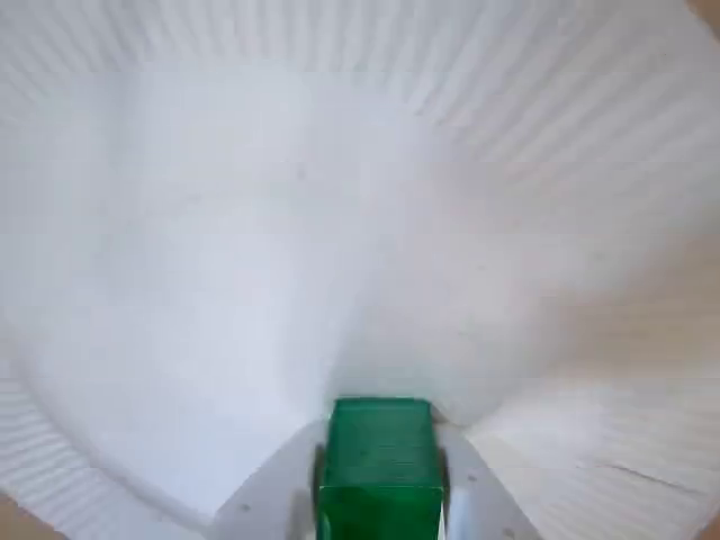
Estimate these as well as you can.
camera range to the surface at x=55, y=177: 0.083 metres.
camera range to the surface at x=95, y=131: 0.078 metres.
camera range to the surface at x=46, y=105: 0.076 metres.
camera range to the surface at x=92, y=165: 0.081 metres.
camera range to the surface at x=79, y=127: 0.078 metres.
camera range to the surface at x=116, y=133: 0.077 metres.
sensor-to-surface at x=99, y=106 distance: 0.075 metres.
